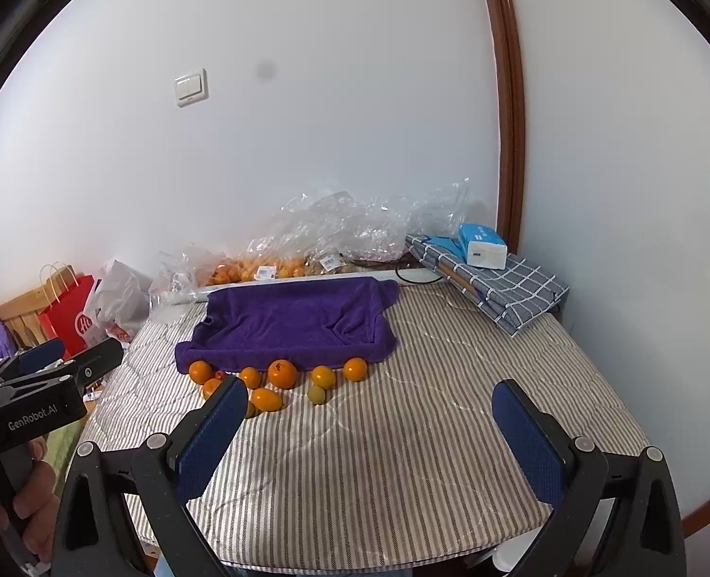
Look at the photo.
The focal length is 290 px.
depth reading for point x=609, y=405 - 28.1 cm
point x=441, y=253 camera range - 55.9 cm
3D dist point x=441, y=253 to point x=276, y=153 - 44.9 cm
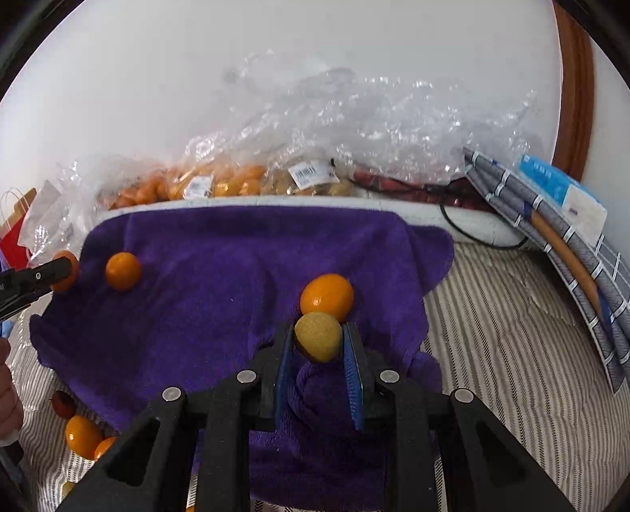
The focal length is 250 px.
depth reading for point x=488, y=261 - 20.5 cm
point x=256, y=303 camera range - 17.4 cm
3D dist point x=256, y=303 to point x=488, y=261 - 22.2 cm
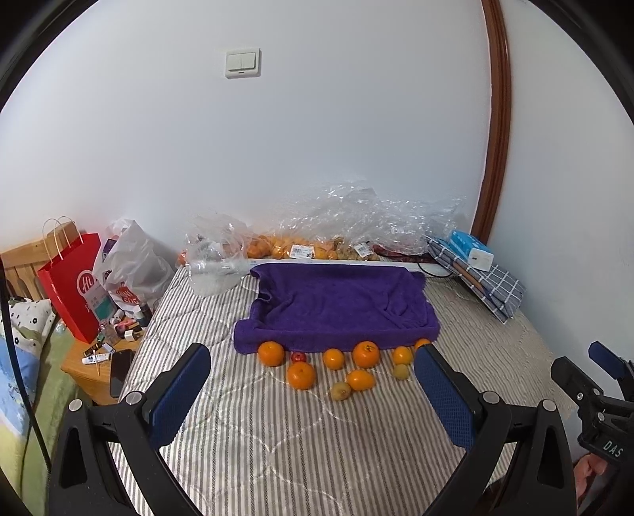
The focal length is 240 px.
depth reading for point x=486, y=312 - 47.8 cm
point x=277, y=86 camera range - 47.1 cm
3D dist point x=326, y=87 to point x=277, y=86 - 12.3 cm
